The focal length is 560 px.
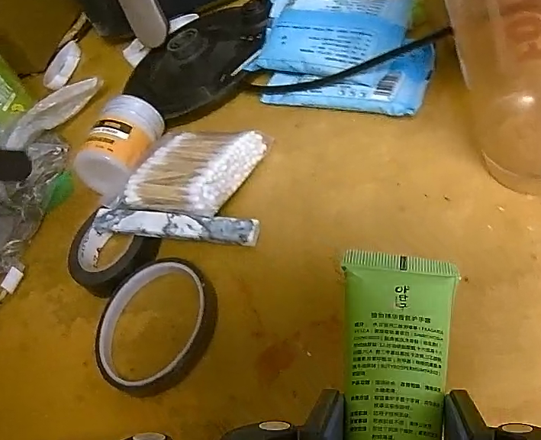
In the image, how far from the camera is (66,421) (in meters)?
0.278

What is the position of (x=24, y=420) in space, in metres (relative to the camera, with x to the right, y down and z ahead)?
(-0.141, 0.104, 0.291)

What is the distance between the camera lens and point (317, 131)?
31.1 centimetres

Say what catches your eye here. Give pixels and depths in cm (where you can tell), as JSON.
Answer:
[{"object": "shaker bottle", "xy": [518, 1], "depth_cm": 17.5}, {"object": "green tube", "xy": [396, 345], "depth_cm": 12.5}, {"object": "swabs", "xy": [198, 182], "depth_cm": 28.7}, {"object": "amber tape ring", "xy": [156, 326]}]

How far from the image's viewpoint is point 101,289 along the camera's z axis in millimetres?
305

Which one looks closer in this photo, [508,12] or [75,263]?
[508,12]

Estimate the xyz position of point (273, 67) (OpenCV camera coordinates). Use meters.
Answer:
(0.000, -0.086, 0.323)

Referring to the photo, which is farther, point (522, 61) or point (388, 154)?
point (388, 154)

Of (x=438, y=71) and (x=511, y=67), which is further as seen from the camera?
(x=438, y=71)

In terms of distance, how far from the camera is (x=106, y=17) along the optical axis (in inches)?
15.61

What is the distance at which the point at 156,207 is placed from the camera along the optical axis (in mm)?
300

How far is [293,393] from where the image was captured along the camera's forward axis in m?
0.236

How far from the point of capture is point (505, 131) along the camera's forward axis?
0.726 feet

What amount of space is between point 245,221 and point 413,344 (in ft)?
0.559

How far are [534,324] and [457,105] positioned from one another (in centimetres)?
12.4

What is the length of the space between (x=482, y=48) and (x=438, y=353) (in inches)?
4.94

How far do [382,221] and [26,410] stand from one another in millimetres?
217

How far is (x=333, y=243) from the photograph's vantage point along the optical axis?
10.62 inches
